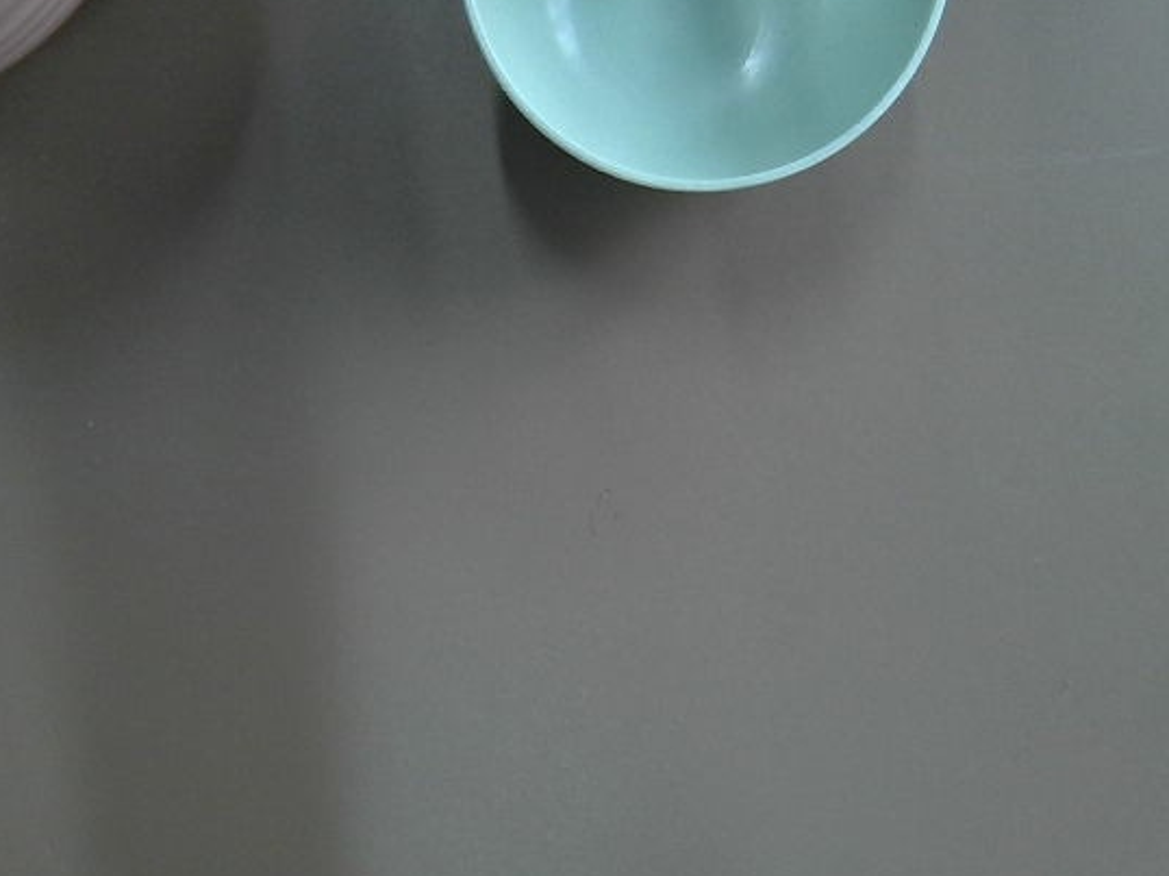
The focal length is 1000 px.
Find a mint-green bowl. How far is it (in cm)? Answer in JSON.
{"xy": [689, 51], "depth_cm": 32.6}
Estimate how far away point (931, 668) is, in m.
0.35
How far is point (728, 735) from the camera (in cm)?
34.8
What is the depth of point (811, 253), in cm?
33.7
